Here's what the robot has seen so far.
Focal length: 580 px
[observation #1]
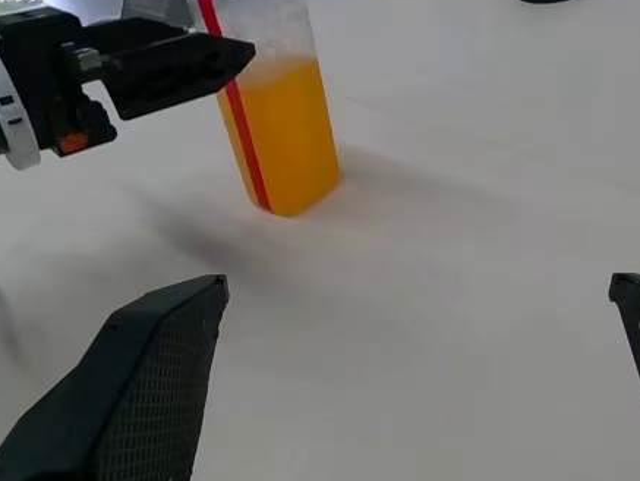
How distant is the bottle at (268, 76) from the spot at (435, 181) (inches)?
Straight line: 5 inches.
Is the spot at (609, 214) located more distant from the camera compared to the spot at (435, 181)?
No.
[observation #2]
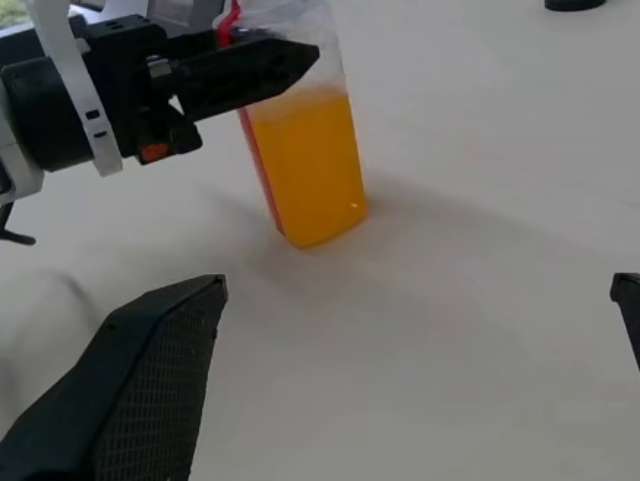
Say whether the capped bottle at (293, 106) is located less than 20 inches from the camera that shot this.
Yes.
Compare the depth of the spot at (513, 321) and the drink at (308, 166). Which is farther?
Probably the drink at (308, 166).
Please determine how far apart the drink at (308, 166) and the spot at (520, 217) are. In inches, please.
Best guess: 5 inches.
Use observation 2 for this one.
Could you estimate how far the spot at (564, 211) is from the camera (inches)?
Approximately 12 inches.
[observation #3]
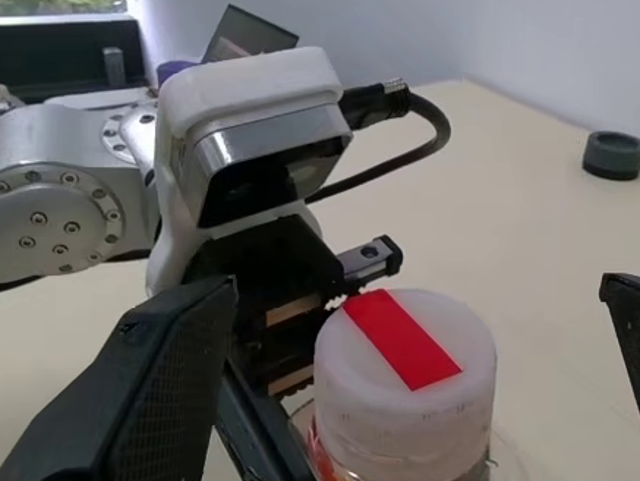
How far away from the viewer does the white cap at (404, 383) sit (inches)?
Depth: 4 inches.
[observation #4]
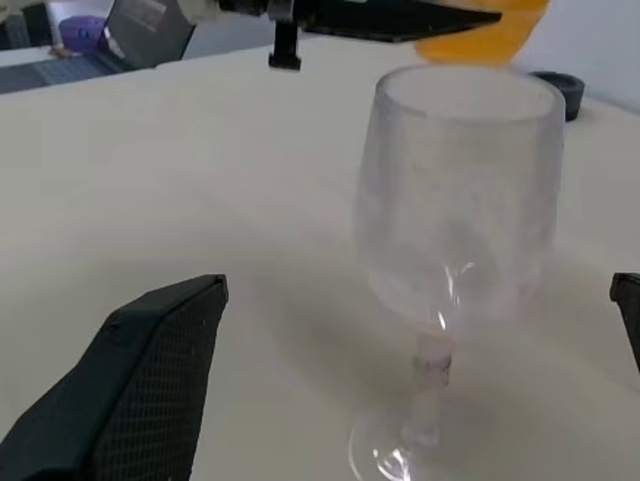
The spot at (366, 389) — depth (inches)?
The camera is 12 inches from the spot at (366, 389).
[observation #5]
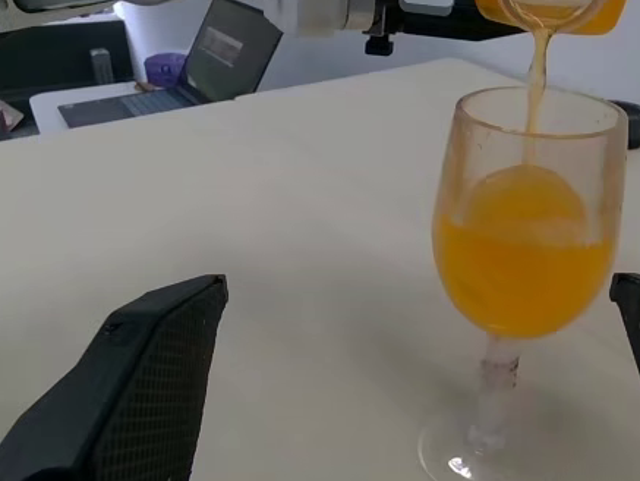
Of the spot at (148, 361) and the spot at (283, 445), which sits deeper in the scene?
The spot at (283, 445), I'd say.
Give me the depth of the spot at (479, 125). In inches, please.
7 inches, roughly.
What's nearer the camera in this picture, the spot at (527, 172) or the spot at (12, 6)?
I'd say the spot at (527, 172).
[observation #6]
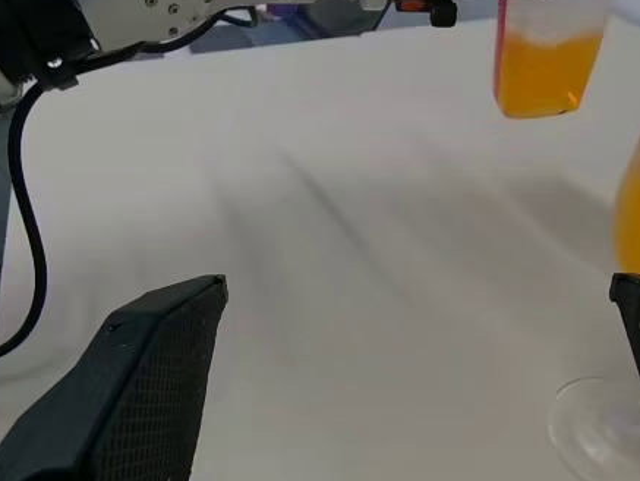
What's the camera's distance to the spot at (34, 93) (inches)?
Roughly 10 inches.
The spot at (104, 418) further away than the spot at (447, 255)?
No.
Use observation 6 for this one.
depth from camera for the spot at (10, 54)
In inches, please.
Approximately 9 inches.
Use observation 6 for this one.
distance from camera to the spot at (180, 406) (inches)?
Its depth is about 3 inches.
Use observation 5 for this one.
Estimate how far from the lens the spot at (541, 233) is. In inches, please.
Somewhere near 7 inches.
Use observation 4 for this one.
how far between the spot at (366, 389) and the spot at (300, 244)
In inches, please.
They're about 5 inches apart.
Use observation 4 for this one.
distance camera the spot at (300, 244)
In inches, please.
Estimated at 16 inches.
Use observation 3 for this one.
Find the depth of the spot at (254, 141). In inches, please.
6 inches.
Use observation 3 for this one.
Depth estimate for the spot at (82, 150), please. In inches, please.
Somewhere near 9 inches.
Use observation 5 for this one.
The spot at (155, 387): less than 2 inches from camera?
No.
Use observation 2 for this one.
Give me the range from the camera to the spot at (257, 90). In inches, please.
Roughly 11 inches from the viewpoint.
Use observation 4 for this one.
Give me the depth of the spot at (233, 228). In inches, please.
Estimated at 17 inches.
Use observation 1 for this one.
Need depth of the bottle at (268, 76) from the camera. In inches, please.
12 inches, roughly.
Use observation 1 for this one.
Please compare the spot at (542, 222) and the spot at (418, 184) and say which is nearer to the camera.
The spot at (542, 222), it seems.
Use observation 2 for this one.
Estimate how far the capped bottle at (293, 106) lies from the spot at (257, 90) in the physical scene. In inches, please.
roughly 1 inch
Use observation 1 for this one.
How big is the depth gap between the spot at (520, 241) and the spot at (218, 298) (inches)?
The gap is 8 inches.
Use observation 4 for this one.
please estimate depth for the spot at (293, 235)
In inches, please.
It's roughly 16 inches from the lens.
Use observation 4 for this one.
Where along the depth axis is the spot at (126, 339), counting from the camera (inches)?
Approximately 3 inches.
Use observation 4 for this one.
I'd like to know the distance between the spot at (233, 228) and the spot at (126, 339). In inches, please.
Roughly 14 inches in a straight line.
